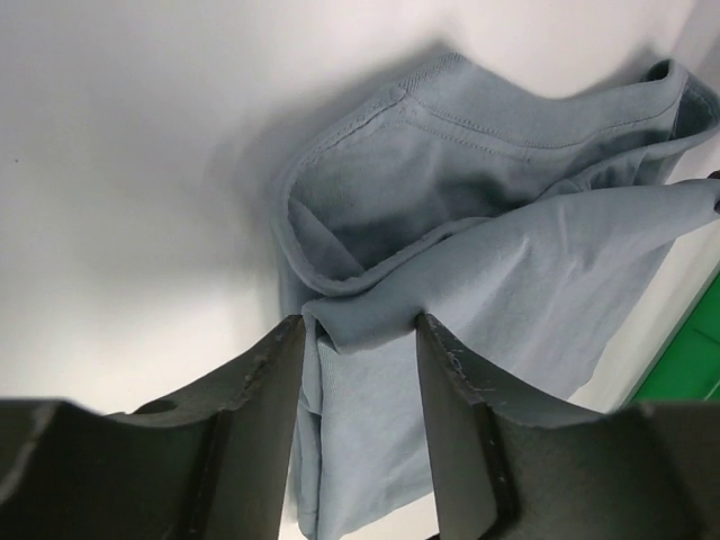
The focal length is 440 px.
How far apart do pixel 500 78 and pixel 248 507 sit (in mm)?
162

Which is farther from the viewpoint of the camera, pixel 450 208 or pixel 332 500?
pixel 332 500

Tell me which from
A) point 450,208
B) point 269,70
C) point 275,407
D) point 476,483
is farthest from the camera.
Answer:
point 450,208

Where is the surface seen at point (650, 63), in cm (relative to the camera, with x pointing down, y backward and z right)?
(-11.1, -22.2, 15.2)

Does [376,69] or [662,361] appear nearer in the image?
[376,69]

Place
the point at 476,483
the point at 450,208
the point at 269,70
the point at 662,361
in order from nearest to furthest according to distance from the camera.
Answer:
1. the point at 476,483
2. the point at 269,70
3. the point at 450,208
4. the point at 662,361

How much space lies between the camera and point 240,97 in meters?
0.128

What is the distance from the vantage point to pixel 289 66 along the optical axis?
0.131 meters

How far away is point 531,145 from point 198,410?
6.74 inches

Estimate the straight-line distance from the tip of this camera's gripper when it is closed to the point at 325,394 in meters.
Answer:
0.032

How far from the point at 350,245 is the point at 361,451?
102 mm

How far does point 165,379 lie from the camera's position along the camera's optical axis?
0.530 ft

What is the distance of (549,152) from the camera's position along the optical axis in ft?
0.634

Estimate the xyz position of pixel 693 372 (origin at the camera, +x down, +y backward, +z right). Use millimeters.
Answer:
(119, -512, 400)

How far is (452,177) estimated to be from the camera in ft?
0.562

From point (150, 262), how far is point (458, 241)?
0.107m

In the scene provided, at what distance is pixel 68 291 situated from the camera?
128 millimetres

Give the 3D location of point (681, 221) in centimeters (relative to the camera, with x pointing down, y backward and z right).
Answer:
(-2.8, -22.0, 16.6)

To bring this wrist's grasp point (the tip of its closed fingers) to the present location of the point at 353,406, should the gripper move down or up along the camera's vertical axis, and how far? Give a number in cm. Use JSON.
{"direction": "down", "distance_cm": 3.6}

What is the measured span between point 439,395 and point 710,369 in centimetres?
56.1

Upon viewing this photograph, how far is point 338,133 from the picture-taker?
13.3cm

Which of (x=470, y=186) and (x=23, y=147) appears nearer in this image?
(x=23, y=147)

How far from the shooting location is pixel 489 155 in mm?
174

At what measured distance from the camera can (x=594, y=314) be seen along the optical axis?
0.271 m

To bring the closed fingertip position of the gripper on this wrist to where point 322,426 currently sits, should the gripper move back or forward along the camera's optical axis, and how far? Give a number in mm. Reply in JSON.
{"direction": "forward", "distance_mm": 27}

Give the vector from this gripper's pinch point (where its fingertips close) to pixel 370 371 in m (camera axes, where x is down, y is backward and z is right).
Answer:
(0.021, -0.021, 0.005)

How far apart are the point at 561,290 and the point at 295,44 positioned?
154mm
